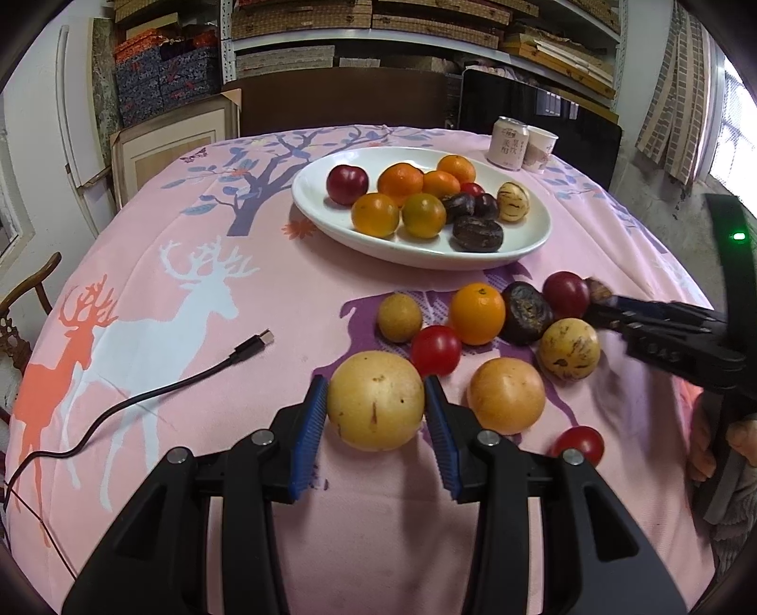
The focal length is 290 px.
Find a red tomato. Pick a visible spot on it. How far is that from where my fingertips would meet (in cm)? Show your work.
Where the fingertips would meet: pixel (373, 387), depth ~ 13.1 cm
Red tomato: pixel (435, 349), depth ~ 14.7 cm
Forward = object depth - fingertip depth = 14.7 - 13.1 = 1.6 cm
Right of the fingertips ~ 3.2 cm
Down from the fingertips ~ -1.5 cm
Straight-line distance = sqrt(forward**2 + right**2 + down**2) = sqrt(1.6**2 + 3.2**2 + (-1.5)**2) = 3.9 cm
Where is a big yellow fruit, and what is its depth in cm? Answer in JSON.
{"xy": [375, 401], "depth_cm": 10.2}
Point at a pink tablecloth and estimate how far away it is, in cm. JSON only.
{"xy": [199, 246], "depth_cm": 23.1}
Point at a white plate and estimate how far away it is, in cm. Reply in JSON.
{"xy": [530, 246], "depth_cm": 18.9}
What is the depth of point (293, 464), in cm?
6.9
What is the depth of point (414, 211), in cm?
21.6
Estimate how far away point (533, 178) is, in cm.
41.8
